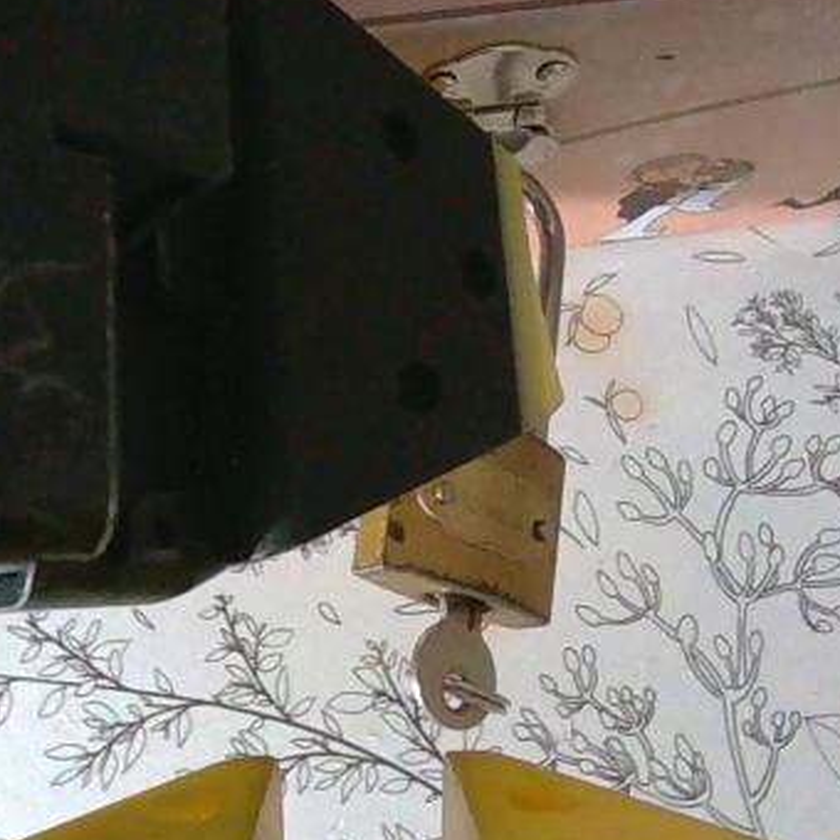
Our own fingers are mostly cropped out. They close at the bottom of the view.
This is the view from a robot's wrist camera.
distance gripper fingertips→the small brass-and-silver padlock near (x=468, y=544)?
From the fingertips, the distance to the small brass-and-silver padlock near (x=468, y=544) comes to 43 mm.
